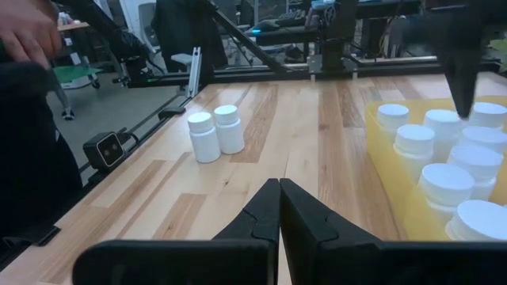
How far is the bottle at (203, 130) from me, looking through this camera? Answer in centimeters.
37.3

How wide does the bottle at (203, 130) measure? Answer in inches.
1.5

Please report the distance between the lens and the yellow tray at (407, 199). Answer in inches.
9.2

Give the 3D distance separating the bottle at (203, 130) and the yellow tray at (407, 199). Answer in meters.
0.266

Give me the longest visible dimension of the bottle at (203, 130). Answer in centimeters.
7.8

